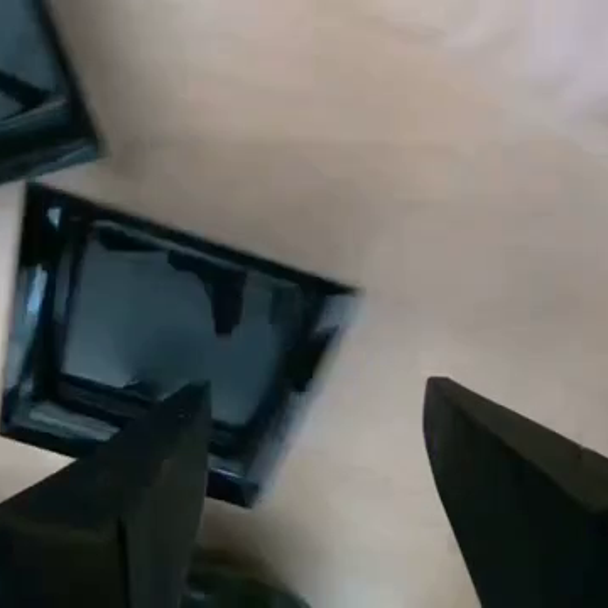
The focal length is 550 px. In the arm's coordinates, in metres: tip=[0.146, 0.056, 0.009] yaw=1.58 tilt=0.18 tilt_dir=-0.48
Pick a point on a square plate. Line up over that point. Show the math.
Square plate: at (168, 345)
Where the gripper would land: (313, 357)
Offset right in the image: about -0.033 m
Offset up in the image: about 0.002 m
Image right, in the arm's axes = (cos(yaw), sin(yaw)) = (cos(1.58), sin(1.58)) = (-0.009, 1.000)
Image up, in the arm's axes = (-sin(yaw), cos(yaw)) = (-1.000, -0.009)
Move = offset right * image right + offset up * image up = -0.033 * (-0.009, 1.000) + 0.002 * (-1.000, -0.009) = (-0.002, -0.033) m
New position = tip + move = (0.146, 0.056) + (-0.002, -0.033) = (0.144, 0.023) m
Distance to move = sqrt((-0.002)^2 + (-0.033)^2) = 0.033 m
Lined up before moving (within 0.02 m)? 0.033 >= 0.02, so no
